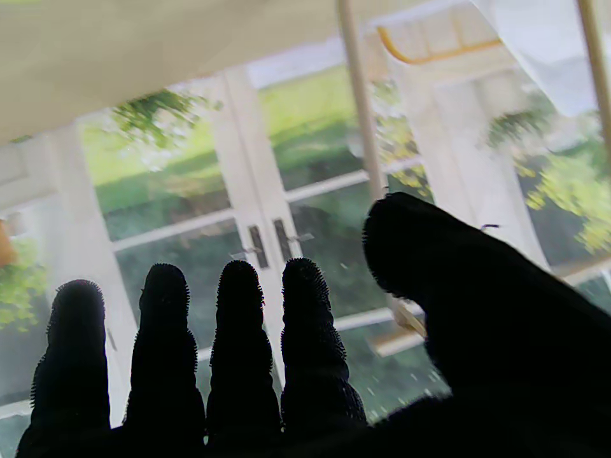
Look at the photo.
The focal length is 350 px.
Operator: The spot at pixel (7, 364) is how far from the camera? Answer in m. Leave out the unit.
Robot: 0.508
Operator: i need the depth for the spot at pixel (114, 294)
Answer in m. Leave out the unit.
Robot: 0.533
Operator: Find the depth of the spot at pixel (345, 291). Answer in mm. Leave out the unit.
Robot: 568
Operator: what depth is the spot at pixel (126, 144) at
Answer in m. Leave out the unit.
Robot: 0.523
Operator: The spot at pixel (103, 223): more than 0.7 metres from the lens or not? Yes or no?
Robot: no
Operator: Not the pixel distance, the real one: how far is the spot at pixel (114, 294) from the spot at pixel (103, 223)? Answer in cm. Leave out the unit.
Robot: 11.9
